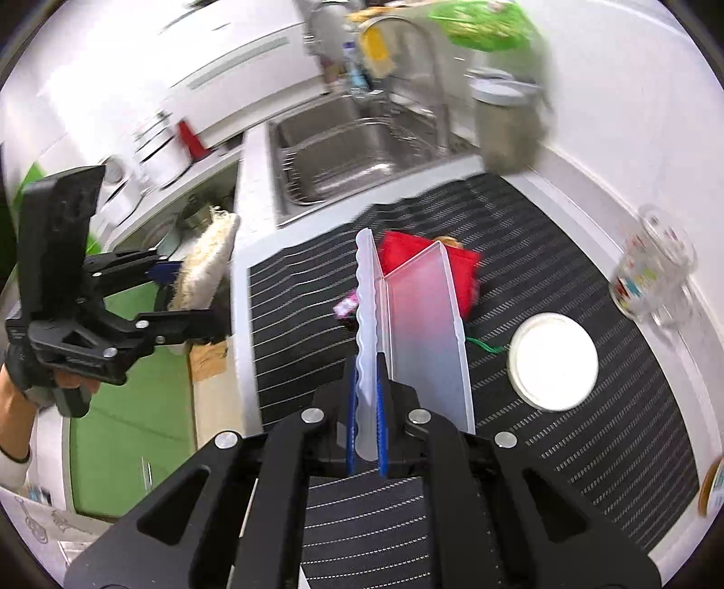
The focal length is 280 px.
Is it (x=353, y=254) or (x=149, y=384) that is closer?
(x=353, y=254)

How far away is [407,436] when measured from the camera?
74mm

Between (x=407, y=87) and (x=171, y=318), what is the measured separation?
84.4cm

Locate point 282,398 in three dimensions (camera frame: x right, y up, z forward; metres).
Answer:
(-0.087, -0.115, 0.280)

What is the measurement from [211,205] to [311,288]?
4.060 feet

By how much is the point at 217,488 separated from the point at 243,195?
630 mm

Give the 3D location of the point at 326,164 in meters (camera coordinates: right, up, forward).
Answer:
(-0.099, 0.356, 0.709)

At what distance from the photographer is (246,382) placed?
0.302 metres

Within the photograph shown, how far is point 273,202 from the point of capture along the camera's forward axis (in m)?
0.505

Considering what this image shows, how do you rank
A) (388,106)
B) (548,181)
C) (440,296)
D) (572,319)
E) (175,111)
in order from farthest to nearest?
(175,111) > (388,106) > (548,181) > (572,319) > (440,296)

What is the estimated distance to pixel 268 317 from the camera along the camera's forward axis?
34.6cm

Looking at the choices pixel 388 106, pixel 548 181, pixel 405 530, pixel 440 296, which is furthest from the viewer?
pixel 388 106

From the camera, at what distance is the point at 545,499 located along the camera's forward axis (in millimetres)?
43

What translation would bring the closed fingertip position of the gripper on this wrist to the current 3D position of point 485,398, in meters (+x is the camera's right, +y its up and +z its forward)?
(0.114, -0.061, 0.099)

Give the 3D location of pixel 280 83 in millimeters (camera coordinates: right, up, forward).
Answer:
(-307, 788, 797)

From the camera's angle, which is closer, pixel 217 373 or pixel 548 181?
pixel 548 181

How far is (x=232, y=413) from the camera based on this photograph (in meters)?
1.160

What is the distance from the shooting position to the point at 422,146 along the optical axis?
0.508 m

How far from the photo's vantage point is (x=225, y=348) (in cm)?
138.4

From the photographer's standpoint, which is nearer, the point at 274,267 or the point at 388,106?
the point at 274,267

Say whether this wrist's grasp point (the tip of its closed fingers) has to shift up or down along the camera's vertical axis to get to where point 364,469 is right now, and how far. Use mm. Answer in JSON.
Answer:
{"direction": "down", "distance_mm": 126}

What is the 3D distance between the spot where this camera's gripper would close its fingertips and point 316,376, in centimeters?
17.1

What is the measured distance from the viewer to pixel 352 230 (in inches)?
15.53

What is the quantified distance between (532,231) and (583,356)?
7.16 inches

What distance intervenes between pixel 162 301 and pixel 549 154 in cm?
162.5

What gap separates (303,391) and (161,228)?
5.295 ft

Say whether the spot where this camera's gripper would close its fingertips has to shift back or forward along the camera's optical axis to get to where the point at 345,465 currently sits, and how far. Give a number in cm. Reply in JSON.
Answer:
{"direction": "back", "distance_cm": 6.4}
